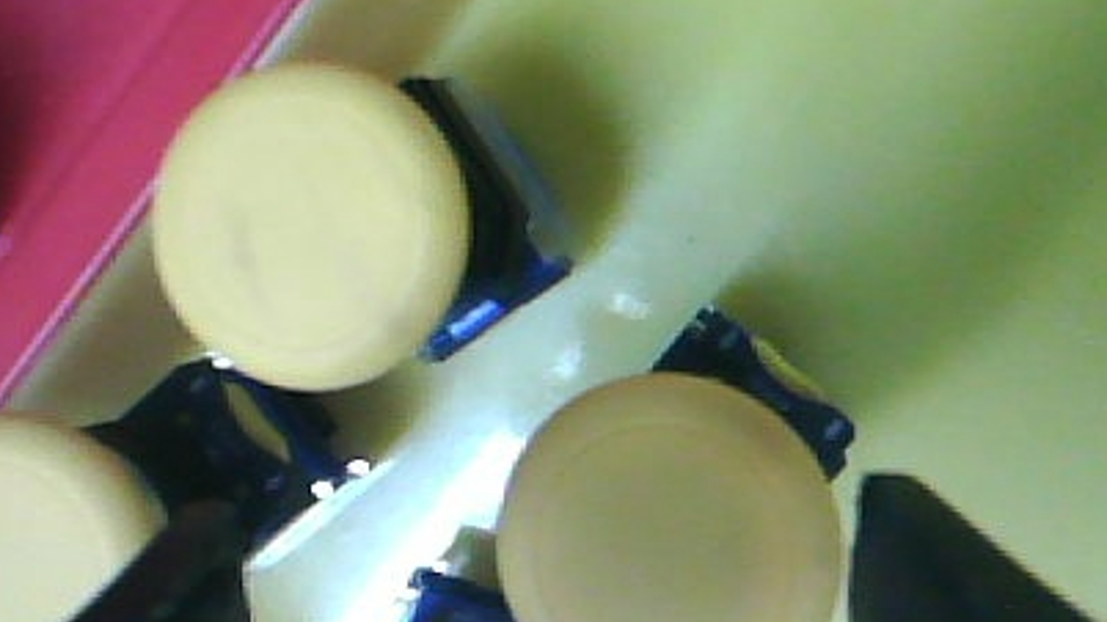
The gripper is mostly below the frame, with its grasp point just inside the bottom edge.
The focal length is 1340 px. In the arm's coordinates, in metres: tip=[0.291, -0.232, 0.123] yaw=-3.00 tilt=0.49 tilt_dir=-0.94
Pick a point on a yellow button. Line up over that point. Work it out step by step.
Yellow button: at (667, 543)
Where the gripper would land: (623, 537)
Gap right in the picture ≈ 0.004 m
Gap up in the picture ≈ -0.001 m
Picture right, in the arm's axes = (cos(yaw), sin(yaw)) = (cos(-3.00), sin(-3.00)) = (-0.990, -0.141)
Picture up, in the arm's axes = (-sin(yaw), cos(yaw)) = (0.141, -0.990)
Move = gap right × picture right + gap up × picture up = 0.004 × (-0.990, -0.141) + (-0.001) × (0.141, -0.990) = (-0.004, 0.000) m
Target = tip + move = (0.291, -0.232) + (-0.004, 0.000) = (0.287, -0.232) m
Length of the move = √((-0.004)² + 0.000²) = 0.004 m
Lined up to begin with (within 0.02 m)? 0.004 < 0.02, so yes
